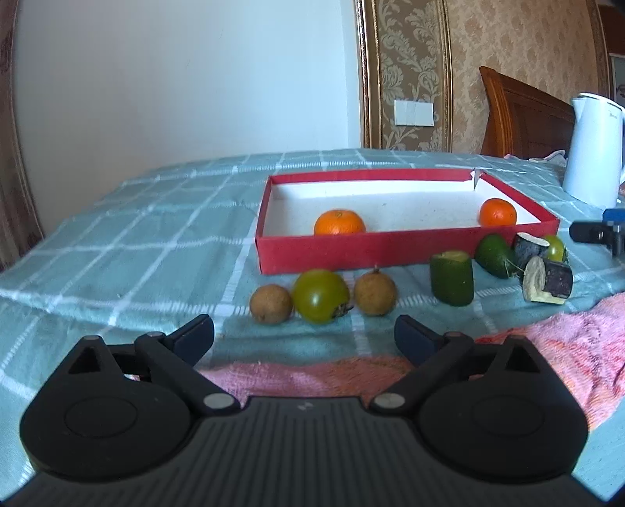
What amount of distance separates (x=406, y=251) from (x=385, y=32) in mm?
920

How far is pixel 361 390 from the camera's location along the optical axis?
0.382 feet

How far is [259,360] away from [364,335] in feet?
0.210

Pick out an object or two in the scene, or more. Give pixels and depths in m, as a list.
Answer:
- green tomato (320, 295): 0.166 m
- counter (156, 234): 0.317 m
- red tray (332, 254): 0.222 m

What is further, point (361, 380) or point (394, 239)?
point (394, 239)

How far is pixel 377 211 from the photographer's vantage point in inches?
13.03

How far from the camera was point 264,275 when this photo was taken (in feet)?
0.763

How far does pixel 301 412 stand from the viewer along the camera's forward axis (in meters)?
0.057

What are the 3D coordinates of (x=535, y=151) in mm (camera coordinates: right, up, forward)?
(1165, 477, 1060)

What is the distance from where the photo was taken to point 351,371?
0.130 metres

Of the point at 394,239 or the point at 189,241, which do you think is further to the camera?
the point at 189,241

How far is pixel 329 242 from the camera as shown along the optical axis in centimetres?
21.5

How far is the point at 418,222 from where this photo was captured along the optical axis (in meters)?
0.304

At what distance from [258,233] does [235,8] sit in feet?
2.982

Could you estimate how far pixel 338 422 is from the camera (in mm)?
53

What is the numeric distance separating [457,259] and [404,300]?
0.154 feet

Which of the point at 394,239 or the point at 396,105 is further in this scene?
the point at 396,105

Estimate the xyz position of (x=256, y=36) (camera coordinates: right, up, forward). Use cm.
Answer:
(-15.2, 68.0, 75.1)
